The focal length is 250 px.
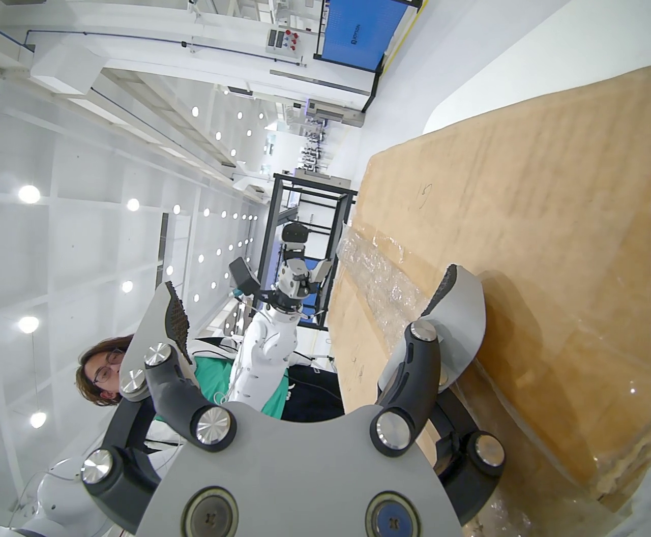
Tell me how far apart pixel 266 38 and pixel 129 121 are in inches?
87.00

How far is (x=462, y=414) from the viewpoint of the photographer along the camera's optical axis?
7.9 cm

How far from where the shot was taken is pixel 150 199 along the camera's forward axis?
4330 mm

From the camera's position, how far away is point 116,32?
2.714m

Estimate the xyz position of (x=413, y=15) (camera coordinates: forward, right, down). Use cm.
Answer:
(267.2, 119.3, -292.4)

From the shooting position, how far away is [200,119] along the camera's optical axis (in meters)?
4.645

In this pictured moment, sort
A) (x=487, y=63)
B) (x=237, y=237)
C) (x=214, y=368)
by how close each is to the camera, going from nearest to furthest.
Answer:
(x=214, y=368)
(x=487, y=63)
(x=237, y=237)

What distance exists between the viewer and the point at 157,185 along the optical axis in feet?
14.563

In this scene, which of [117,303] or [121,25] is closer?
[121,25]

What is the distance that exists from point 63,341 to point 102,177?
2.309 metres

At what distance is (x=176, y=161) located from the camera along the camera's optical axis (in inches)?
184.13

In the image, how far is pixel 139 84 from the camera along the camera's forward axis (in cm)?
349.9

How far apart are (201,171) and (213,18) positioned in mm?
2914

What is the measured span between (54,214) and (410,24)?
15.810 feet

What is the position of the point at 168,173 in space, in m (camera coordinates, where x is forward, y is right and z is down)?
(4.647, -2.768, -1.676)

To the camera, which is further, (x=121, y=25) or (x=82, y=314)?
(x=82, y=314)

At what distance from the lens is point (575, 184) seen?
0.076 m
